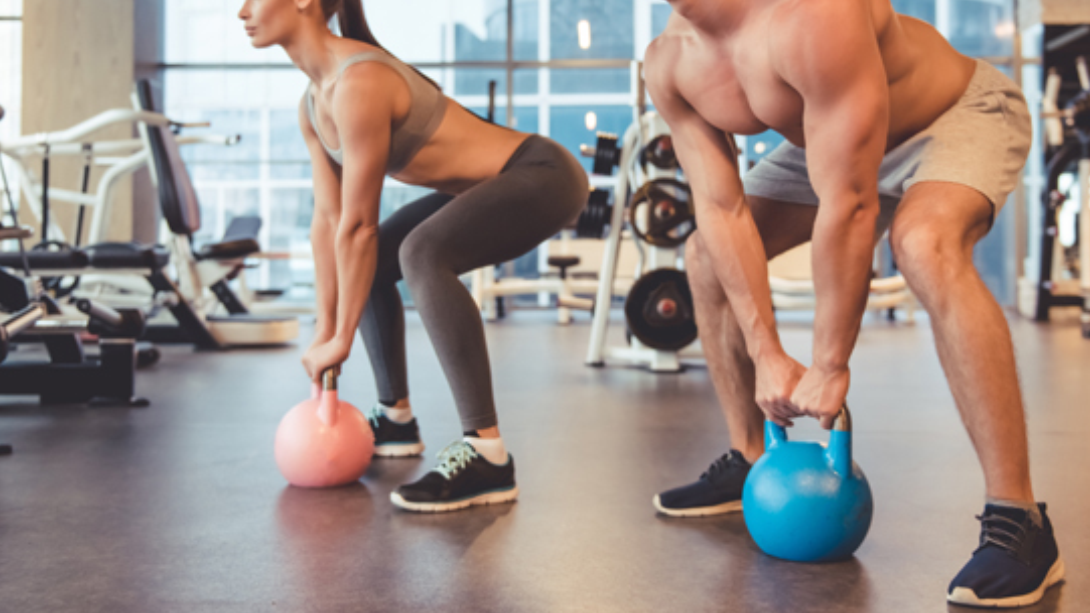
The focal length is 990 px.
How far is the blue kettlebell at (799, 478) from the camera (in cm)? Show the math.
Endpoints: (842, 403), (842, 559)
Physical size ≈ 23.9 cm
Size in the image = 559 - 403 = 156 px
Depth = focal length · physical size / size in the image = 990 · 23.9 / 156 = 151.7 cm
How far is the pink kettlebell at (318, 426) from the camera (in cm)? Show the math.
Endpoints: (327, 369), (327, 487)
Physical size ≈ 24.6 cm
Size in the image = 487 - 369 = 118 px
Depth = focal length · physical size / size in the image = 990 · 24.6 / 118 = 206.4 cm
